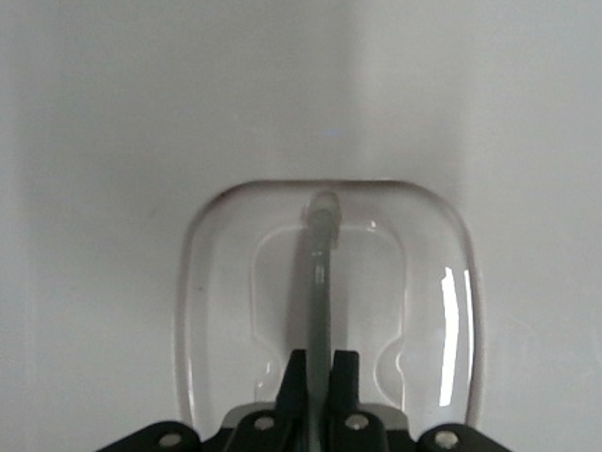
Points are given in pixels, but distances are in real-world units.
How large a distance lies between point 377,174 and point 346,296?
0.125ft

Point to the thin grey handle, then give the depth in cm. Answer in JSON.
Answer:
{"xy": [321, 277], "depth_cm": 15.6}

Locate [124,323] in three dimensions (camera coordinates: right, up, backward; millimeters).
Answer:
(-53, -29, -169)

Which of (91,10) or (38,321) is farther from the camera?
(38,321)

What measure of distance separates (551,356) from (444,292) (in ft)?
0.13

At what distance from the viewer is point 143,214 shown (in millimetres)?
163

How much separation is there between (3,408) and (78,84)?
10.4 cm

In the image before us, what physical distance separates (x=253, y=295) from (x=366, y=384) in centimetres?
4.6

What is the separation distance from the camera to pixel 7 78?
153mm

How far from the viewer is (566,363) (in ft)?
0.52

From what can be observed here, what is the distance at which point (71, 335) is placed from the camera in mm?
171

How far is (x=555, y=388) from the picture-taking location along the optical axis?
0.16 metres

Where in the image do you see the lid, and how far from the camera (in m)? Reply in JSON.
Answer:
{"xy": [326, 41], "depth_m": 0.144}

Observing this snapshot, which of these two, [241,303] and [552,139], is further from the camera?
[241,303]

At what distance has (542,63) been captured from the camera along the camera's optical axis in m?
0.14

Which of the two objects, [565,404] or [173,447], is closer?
[173,447]

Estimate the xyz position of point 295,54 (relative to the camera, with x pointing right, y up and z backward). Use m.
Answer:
(-0.001, 0.047, -0.146)

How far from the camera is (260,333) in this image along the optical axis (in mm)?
170

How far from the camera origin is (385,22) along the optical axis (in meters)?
0.14
